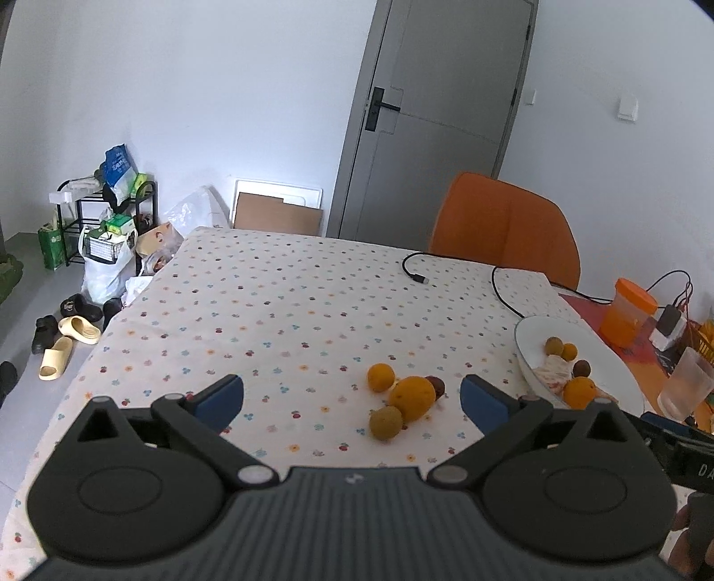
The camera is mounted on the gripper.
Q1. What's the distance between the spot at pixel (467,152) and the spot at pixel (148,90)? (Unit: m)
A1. 1.77 m

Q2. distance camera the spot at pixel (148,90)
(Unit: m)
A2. 1.24 m

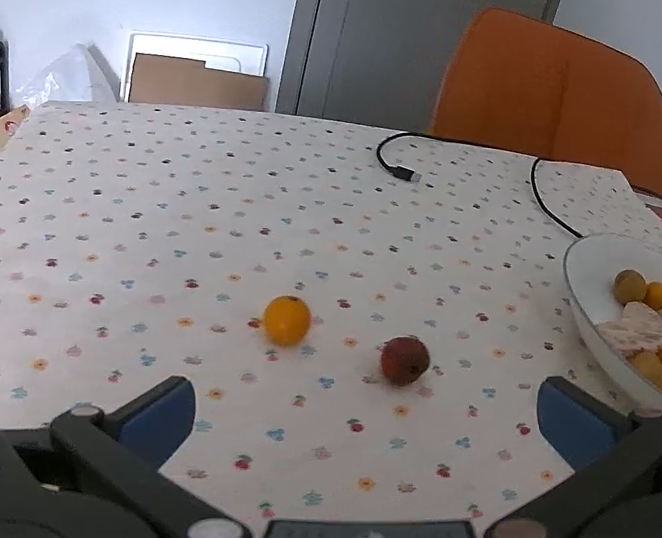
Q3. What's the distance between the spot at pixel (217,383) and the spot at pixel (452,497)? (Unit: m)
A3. 0.12 m

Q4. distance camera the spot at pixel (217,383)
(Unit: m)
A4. 0.24 m

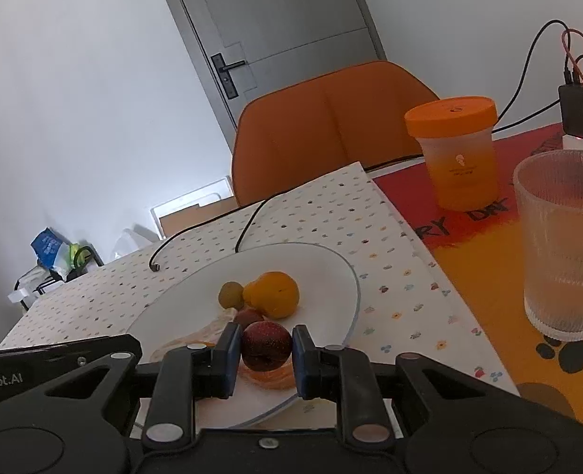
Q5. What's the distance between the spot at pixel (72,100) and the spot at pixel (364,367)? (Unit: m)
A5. 1.99 m

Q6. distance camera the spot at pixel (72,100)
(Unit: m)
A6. 1.50 m

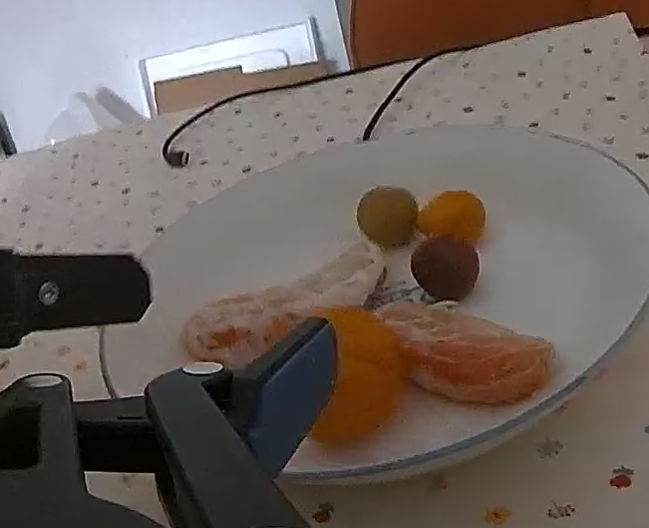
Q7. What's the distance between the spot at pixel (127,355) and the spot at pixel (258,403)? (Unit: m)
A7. 0.17 m

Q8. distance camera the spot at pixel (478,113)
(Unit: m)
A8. 0.44 m

